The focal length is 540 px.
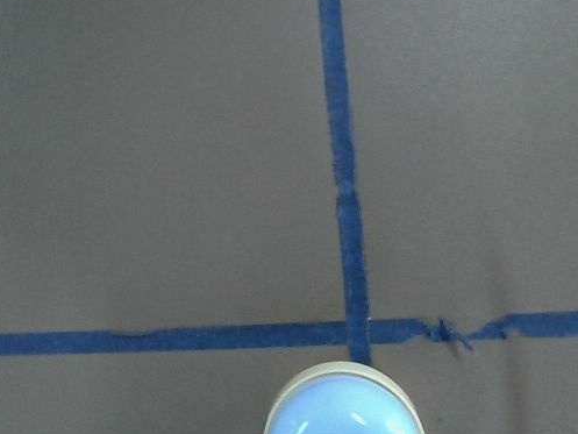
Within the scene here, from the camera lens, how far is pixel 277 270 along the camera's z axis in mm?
232

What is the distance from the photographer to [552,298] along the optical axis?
8.70 inches

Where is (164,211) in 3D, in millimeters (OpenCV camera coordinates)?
(-56, -3, 239)

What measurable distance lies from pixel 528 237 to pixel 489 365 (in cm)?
5.4

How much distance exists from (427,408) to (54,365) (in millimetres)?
163

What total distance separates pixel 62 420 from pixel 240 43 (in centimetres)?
18.6

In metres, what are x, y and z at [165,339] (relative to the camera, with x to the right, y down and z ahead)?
(-0.054, 0.054, 0.236)

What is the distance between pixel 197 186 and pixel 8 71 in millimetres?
109

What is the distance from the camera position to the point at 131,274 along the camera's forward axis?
239mm

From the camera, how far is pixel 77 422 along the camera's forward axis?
237 millimetres

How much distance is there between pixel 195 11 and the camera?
243mm

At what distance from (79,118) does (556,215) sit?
212mm

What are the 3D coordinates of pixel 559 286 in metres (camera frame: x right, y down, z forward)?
(0.109, 0.028, 0.221)

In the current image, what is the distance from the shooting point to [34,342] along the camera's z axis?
0.792ft

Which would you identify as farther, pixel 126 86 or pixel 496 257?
pixel 126 86

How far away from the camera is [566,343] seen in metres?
0.219

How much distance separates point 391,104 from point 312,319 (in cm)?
9.8

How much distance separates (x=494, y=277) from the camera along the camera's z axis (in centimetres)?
22.4

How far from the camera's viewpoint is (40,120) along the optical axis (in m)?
0.247
